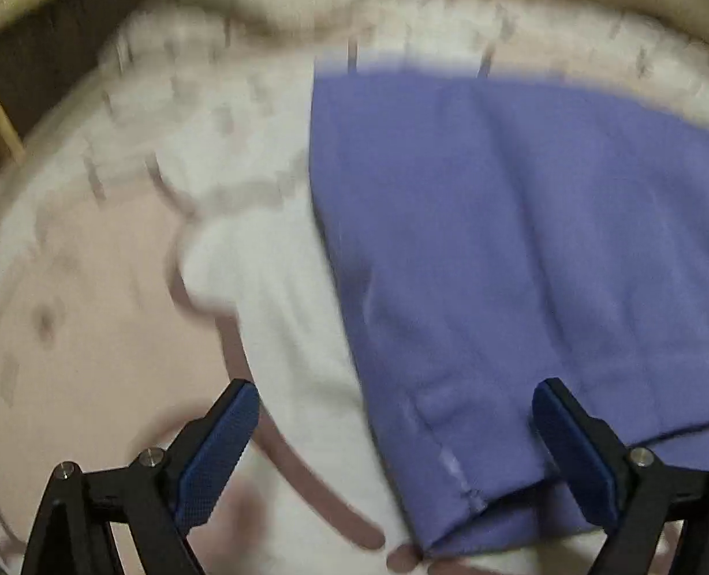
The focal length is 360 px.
Which is further off, point (126, 206) or point (344, 533)? Tell me briefly.
Answer:
Point (126, 206) is the more distant one.
Let me know the depth of point (204, 349). Tell me briefly.
Answer:
About 8.2 inches from the camera.
From this vantage point, how far off is point (325, 403)? Tell me briefly.
Answer:
6.8 inches from the camera.
Point (204, 349) from point (196, 549), distance? Tell me briefly.
Answer:
It comes to 4.8 inches.
Find the distance between point (196, 549) and the camera. Tell me briefly.
Answer:
Approximately 4.8 inches.
what depth is point (210, 374) at
Tell me briefly.
Answer:
Roughly 7.7 inches.
Quick one: depth of point (101, 303)? Tell me briefly.
Answer:
Depth: 9.8 inches.
